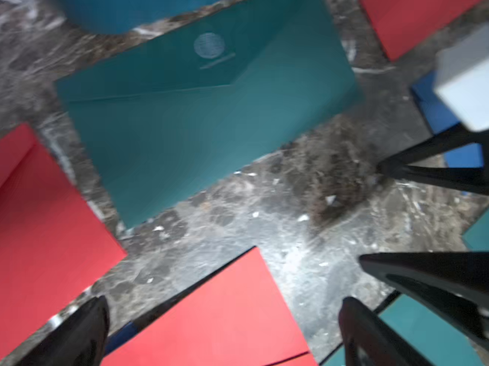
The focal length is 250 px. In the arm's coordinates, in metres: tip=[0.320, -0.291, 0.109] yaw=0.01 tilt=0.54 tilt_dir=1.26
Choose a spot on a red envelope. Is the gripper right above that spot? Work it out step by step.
Red envelope: at (2, 242)
Going straight down, the gripper lands at: (194, 244)
Gap right in the image ≈ -0.128 m
Gap up in the image ≈ 0.007 m
Image right, in the arm's axes = (cos(yaw), sin(yaw)) = (cos(0.01), sin(0.01)) = (1.000, 0.010)
Image up, in the arm's axes = (-sin(yaw), cos(yaw)) = (-0.010, 1.000)
Move = gap right × image right + gap up × image up = -0.128 × (1.000, 0.010) + 0.007 × (-0.010, 1.000) = (-0.128, 0.006) m
Goal = tip + move = (0.320, -0.291) + (-0.128, 0.006) = (0.192, -0.285) m
Length of the move = √((-0.128)² + 0.006²) = 0.128 m
Lined up (within 0.02 m)? 0.128 ≥ 0.02, so no
